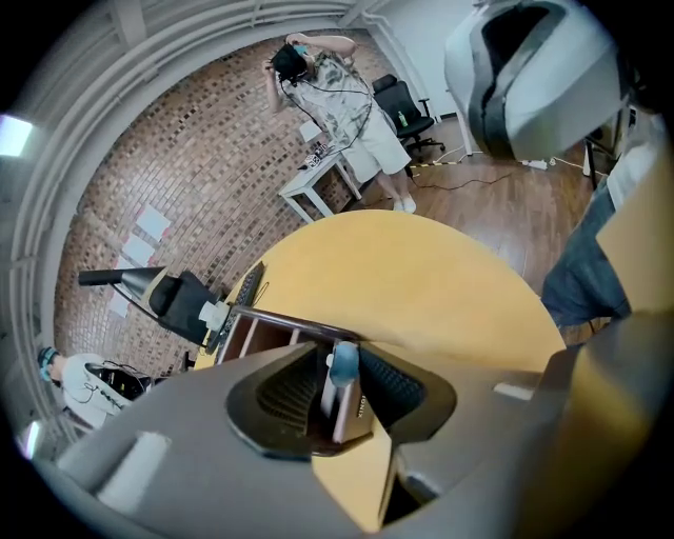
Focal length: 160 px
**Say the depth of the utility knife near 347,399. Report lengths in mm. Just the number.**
112

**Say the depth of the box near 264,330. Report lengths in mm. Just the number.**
158

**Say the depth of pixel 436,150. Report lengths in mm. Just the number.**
1681

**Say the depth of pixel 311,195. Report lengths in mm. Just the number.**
1141

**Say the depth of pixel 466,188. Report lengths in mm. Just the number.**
1118

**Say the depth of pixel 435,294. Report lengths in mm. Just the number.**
167

